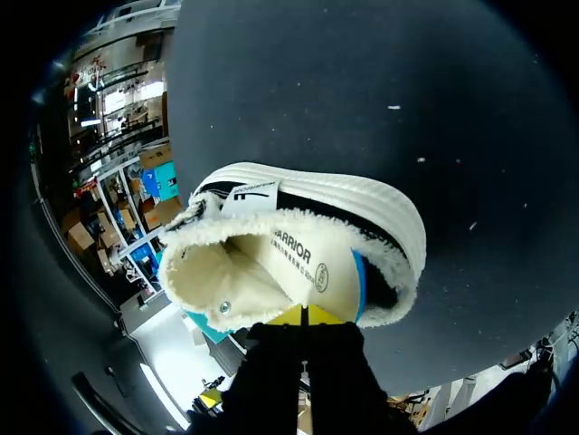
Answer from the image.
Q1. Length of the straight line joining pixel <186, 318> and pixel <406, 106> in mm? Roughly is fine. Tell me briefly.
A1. 3767 millimetres or so.

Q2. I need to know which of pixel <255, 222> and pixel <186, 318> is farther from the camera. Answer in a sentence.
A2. That would be pixel <186, 318>.

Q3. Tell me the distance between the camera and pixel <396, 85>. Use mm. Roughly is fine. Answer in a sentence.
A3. The camera is 68 millimetres from pixel <396, 85>.

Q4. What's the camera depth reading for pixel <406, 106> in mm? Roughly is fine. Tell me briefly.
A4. Estimated at 71 millimetres.

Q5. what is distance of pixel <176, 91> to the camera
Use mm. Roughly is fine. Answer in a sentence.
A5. It's about 230 millimetres away.

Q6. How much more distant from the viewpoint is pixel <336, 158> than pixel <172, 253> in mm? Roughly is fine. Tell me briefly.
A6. 23 millimetres farther.

